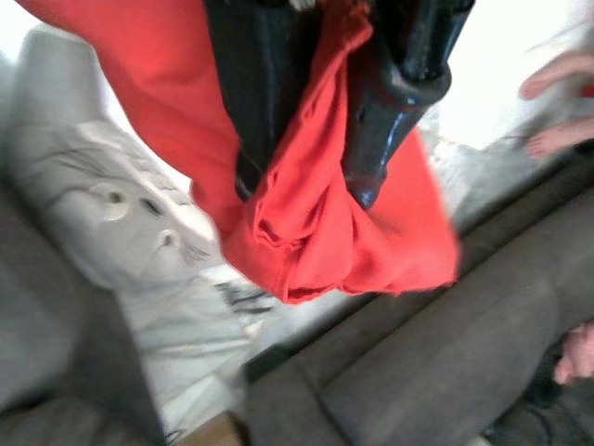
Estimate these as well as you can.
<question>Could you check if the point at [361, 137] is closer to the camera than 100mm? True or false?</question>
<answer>true</answer>
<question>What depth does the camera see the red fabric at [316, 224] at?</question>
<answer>69mm</answer>
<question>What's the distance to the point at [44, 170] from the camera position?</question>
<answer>502mm</answer>
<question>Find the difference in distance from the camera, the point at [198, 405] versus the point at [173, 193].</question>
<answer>390mm</answer>
